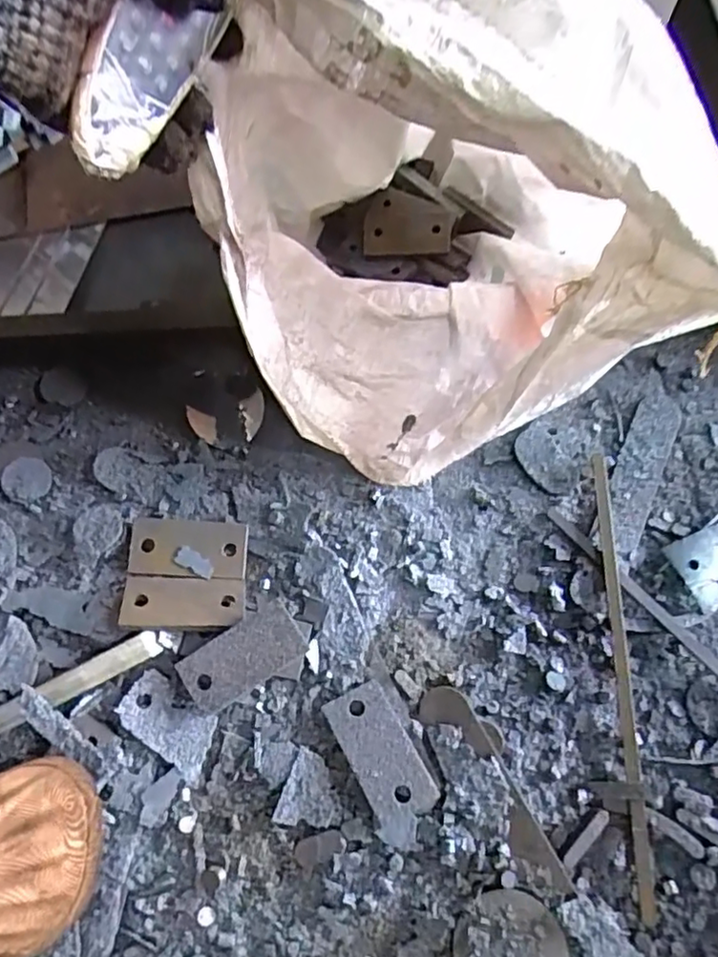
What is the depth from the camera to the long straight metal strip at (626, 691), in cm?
50.1
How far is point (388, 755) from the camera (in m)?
0.476
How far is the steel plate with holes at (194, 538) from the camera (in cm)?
54.8
